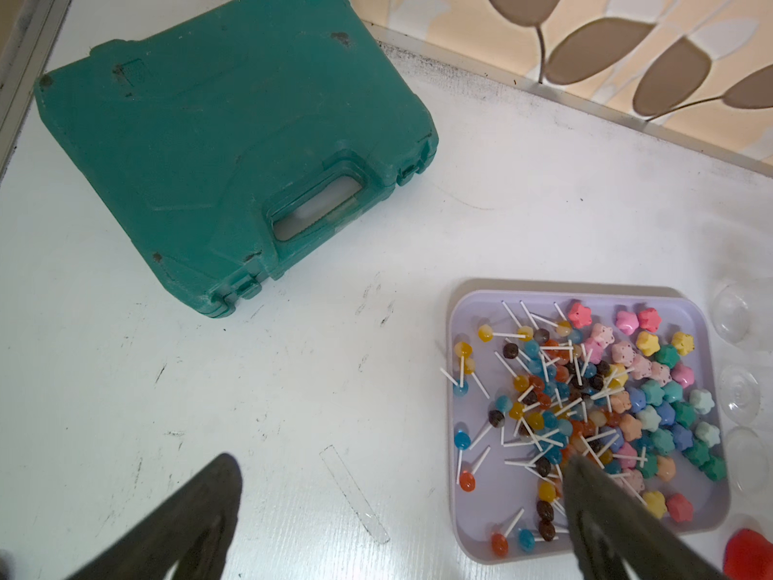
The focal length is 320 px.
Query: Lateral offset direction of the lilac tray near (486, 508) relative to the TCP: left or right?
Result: Should be right.
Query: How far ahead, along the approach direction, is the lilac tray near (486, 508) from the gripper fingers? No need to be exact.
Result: Roughly 0.11 metres.
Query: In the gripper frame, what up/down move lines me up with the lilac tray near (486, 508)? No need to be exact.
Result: Move the gripper 0.21 metres down.
